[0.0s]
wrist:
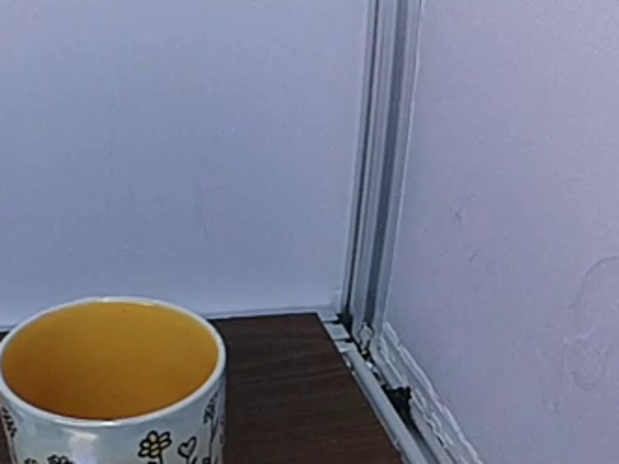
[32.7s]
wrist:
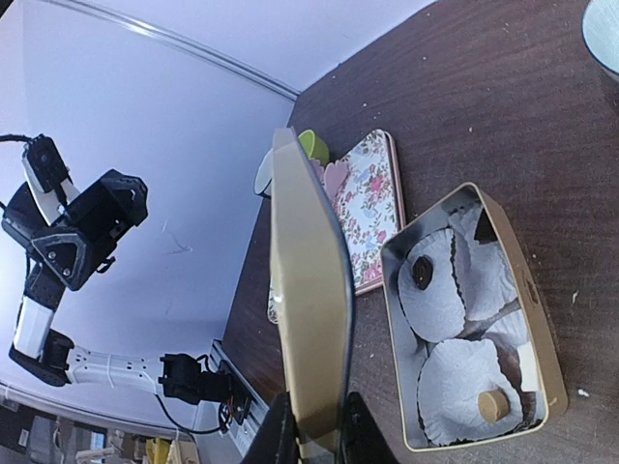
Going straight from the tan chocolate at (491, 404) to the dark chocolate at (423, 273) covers 14.5 cm.
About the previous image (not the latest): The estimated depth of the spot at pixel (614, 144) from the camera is 28.0 cm.
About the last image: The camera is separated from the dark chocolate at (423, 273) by 30.5 cm.
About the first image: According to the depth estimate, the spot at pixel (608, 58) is 27.8 cm from the camera.
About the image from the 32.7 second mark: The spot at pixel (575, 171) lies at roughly 20.2 cm from the camera.
